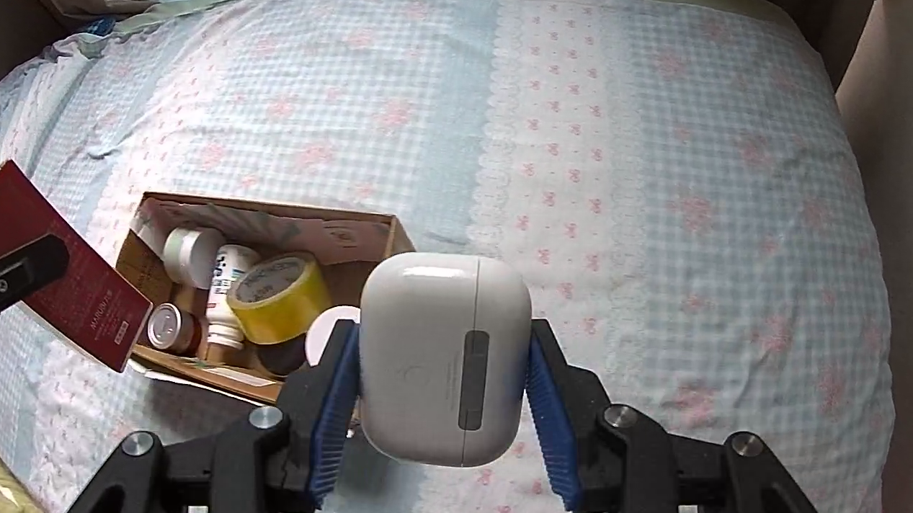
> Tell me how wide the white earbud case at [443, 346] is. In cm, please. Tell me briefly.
About 4 cm across.
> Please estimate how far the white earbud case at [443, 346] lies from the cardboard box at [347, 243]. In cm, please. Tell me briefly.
Best guess: 32 cm.
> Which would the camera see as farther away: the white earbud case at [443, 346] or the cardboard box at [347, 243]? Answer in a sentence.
It's the cardboard box.
